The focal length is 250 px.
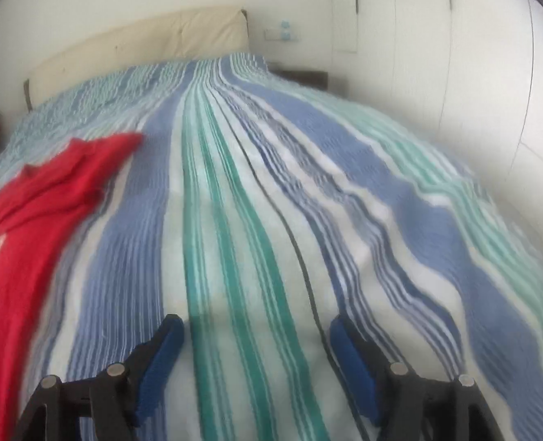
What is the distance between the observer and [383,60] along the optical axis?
1046mm

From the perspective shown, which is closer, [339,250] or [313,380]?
[313,380]

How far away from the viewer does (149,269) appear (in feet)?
0.432

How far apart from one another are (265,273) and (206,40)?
1613 mm

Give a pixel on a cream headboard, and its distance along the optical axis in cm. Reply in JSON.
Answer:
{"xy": [138, 50], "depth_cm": 111.9}

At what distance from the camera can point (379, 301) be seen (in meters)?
0.117

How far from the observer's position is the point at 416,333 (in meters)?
0.099

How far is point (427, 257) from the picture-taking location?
135mm

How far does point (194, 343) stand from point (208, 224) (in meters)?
0.082

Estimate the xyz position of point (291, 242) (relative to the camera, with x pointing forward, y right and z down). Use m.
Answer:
(0.148, 0.012, 0.013)

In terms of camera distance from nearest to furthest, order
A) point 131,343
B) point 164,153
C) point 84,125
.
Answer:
1. point 131,343
2. point 164,153
3. point 84,125

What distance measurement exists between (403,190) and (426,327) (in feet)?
0.398

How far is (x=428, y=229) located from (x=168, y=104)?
22.16 inches

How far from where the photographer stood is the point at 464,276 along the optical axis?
0.120m

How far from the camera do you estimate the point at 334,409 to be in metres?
0.077

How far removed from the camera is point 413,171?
0.698ft

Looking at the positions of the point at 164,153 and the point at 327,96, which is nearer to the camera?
the point at 164,153

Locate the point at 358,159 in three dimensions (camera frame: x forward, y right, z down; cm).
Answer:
(22.7, 8.3, -6.0)
